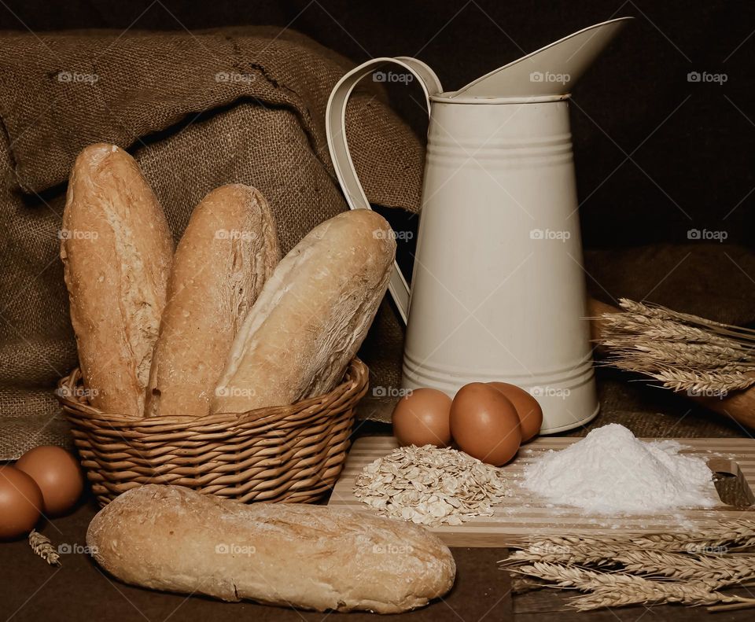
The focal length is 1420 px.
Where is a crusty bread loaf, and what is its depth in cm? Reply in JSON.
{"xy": [269, 550], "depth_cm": 83.3}
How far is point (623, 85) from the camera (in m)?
1.295
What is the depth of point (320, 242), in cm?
93.7
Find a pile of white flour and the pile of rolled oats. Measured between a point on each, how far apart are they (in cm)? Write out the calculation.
Pile of white flour: pixel (622, 475), depth ≈ 93.3 cm
Pile of rolled oats: pixel (431, 486), depth ≈ 93.2 cm
Offset in the image plane ≈ 12.6 cm
Depth offset = 93.3 - 93.2 = 0.1 cm
Total distance = sqrt(offset in the image plane^2 + depth offset^2) = sqrt(12.6^2 + 0.1^2) = 12.6 cm
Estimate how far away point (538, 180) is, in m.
1.011
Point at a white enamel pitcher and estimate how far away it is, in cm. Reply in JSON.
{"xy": [496, 229], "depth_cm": 101.3}
